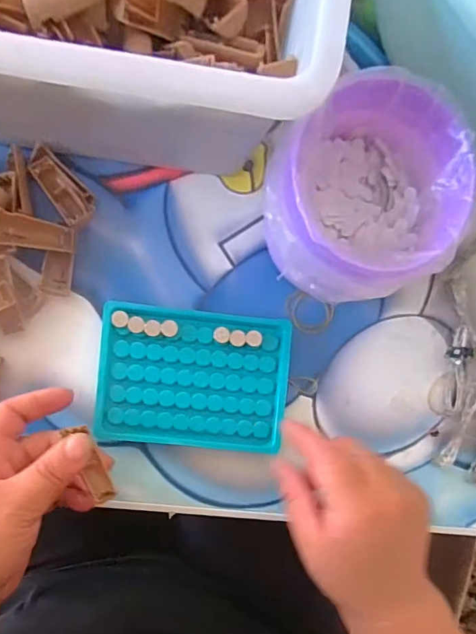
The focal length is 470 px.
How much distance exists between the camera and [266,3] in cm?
33.7

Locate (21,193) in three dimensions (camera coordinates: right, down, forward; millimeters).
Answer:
(-146, -76, 333)

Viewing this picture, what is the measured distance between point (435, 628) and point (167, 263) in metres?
0.301

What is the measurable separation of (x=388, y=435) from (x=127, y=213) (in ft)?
0.820

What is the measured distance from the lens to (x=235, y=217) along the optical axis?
374 mm

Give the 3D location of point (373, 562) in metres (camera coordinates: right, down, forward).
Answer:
(0.079, 0.143, 0.254)

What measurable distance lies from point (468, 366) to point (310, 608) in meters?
0.224

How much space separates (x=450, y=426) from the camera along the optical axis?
36.1 cm

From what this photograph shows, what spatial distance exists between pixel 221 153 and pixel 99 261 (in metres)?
0.112

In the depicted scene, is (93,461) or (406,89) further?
(406,89)

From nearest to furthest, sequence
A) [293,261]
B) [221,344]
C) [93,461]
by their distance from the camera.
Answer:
[93,461], [293,261], [221,344]

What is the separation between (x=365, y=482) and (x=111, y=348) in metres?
0.187

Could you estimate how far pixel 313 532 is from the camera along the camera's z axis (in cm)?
27.0

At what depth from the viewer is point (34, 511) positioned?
0.228m

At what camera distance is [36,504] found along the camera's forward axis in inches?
9.01

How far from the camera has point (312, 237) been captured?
282 millimetres

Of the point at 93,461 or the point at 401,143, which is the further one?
the point at 401,143

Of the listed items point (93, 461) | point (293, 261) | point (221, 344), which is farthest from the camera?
point (221, 344)

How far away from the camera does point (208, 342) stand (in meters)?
0.339

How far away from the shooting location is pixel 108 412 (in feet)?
1.023

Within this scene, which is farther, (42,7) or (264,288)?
(264,288)

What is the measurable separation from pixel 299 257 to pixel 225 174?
112mm

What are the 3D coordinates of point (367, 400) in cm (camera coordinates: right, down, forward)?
(9.6, 6.7, 36.1)
